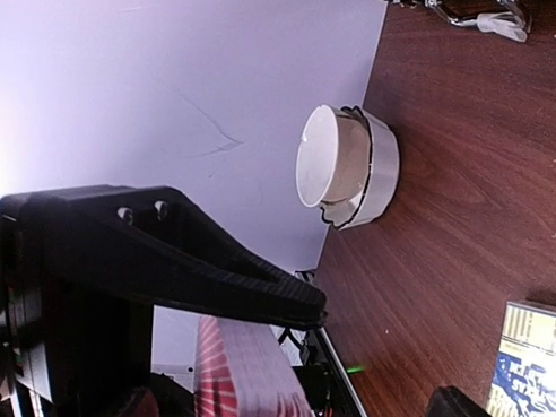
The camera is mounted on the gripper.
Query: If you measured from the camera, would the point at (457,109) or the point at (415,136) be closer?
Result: The point at (457,109).
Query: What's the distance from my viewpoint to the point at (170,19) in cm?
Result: 44.3 cm.
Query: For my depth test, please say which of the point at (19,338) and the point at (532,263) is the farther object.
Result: The point at (532,263).
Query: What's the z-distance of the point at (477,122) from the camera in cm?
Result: 28.3 cm.
